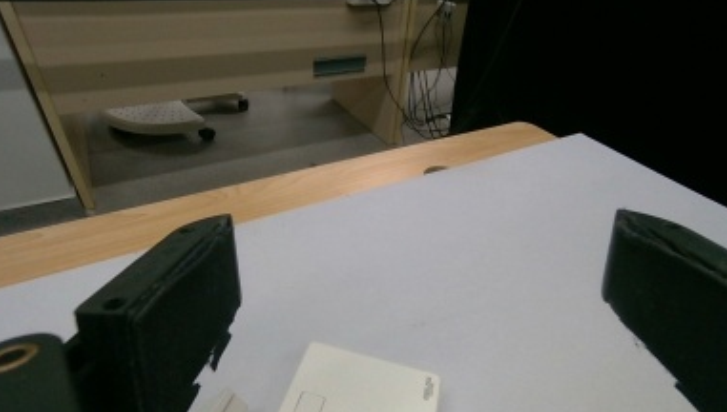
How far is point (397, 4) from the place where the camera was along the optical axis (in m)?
1.461

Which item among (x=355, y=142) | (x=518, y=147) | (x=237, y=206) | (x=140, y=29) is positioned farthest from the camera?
(x=355, y=142)

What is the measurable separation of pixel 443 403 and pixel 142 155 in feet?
5.510

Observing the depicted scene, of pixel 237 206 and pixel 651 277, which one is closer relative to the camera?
pixel 651 277

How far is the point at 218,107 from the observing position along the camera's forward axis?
2.031 metres

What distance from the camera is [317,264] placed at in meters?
0.355

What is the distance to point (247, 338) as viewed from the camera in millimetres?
292

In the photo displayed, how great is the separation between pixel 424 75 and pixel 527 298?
4.985 ft

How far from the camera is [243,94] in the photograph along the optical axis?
2.032 m

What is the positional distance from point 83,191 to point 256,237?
3.984 ft

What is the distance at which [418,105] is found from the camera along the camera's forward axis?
5.781 feet

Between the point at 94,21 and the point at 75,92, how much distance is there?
20.4 centimetres

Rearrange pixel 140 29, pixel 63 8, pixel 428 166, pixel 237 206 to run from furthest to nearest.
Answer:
pixel 140 29, pixel 63 8, pixel 428 166, pixel 237 206

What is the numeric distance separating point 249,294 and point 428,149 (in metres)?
0.339

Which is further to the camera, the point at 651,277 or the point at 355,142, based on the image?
the point at 355,142

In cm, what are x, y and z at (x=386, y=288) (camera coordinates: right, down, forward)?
(1.9, 6.7, 33.7)

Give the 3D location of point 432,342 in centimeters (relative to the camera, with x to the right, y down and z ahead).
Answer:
(5.0, 9.9, 29.8)

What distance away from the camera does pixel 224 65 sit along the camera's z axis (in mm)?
1328

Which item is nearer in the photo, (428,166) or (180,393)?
(180,393)

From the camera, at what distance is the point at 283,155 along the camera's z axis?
1702 millimetres

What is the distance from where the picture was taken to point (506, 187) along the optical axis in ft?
1.546

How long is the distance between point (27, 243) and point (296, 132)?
1527 millimetres

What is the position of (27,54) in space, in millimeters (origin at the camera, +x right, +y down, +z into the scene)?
(-849, -385, 1073)
